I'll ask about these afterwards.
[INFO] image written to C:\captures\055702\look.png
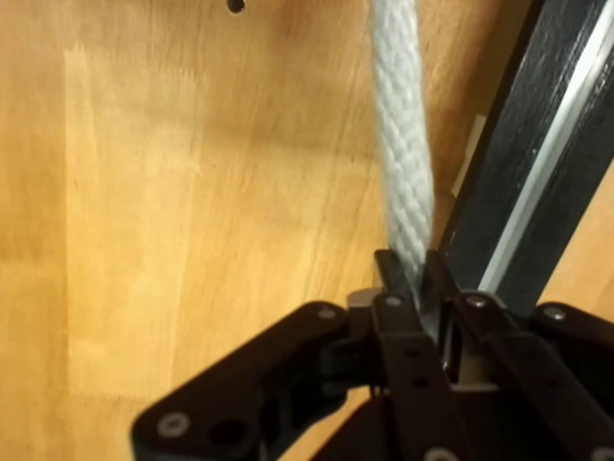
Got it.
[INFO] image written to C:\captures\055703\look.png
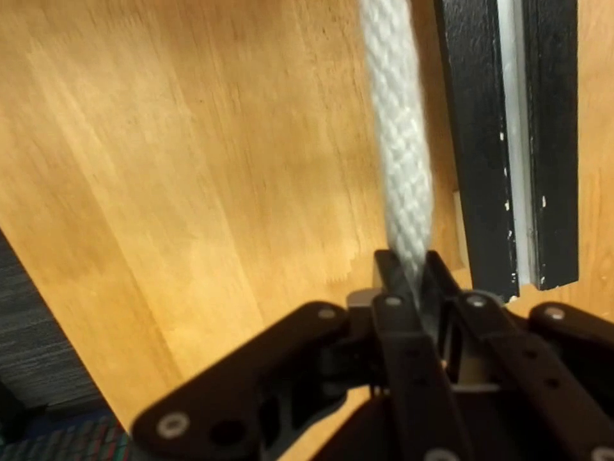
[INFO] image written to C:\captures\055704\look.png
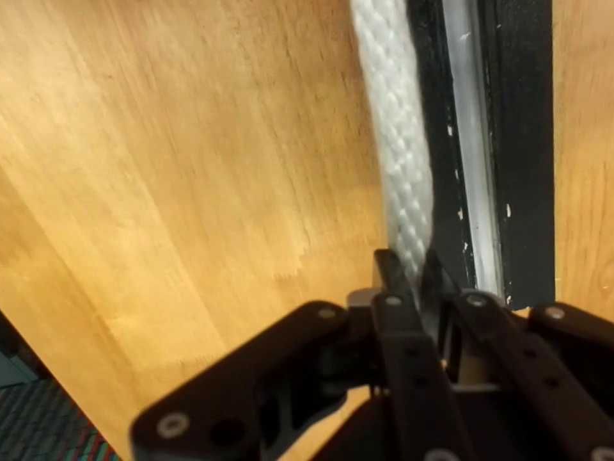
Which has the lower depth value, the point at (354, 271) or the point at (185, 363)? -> Looking at the point at (354, 271) and the point at (185, 363), what sits nearer the lens is the point at (354, 271).
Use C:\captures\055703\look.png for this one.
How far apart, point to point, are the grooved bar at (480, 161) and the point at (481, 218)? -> distance from the grooved bar at (480, 161) to the point at (481, 218) is roughly 3.6 cm
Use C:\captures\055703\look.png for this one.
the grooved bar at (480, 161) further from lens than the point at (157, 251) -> Nope.
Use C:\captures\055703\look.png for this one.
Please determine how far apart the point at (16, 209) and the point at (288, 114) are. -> The estimated distance from the point at (288, 114) to the point at (16, 209) is 18.8 cm.
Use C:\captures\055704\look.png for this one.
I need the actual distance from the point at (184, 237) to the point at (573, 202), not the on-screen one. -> Taking depth into account, the point at (184, 237) and the point at (573, 202) are 24.6 cm apart.
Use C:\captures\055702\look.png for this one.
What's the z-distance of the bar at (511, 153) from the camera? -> The camera sees the bar at (511, 153) at a depth of 23.3 cm.
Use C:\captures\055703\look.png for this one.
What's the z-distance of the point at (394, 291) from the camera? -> The scene depth at the point at (394, 291) is 13.5 cm.
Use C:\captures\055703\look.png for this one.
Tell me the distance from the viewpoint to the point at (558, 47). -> The point at (558, 47) is at a depth of 23.6 cm.
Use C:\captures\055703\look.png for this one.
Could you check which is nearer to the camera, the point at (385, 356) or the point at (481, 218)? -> Between the point at (481, 218) and the point at (385, 356), the nearer to the camera turns out to be the point at (385, 356).
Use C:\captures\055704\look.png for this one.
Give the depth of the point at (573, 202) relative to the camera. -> The scene depth at the point at (573, 202) is 28.4 cm.
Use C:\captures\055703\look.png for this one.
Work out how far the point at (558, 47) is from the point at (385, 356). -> Taking depth into account, the point at (558, 47) and the point at (385, 356) are 21.6 cm apart.
